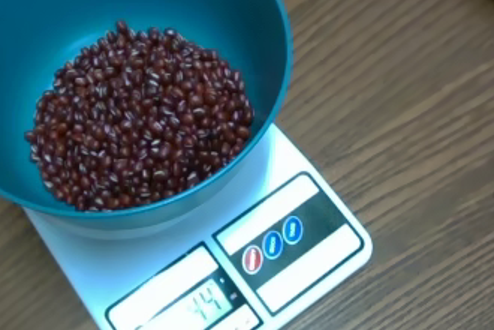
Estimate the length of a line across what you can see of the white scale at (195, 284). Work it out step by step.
Actual span ≈ 15.1 cm
Edge pixels: (91, 315), (313, 166)
Span in pixels = √((313 − 91)² + (315 − 166)²) = 267 px
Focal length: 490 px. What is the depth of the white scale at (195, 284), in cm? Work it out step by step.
Depth = focal length × actual span / span in pixels = 490 × 15.1 / 267 = 27.7 cm
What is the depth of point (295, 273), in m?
0.268
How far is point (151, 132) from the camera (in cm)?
25.5
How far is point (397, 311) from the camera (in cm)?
27.2
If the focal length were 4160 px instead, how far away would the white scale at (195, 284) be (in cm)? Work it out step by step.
Depth = focal length × actual span / span in pixels = 4160 × 15.1 / 267 = 235.3 cm
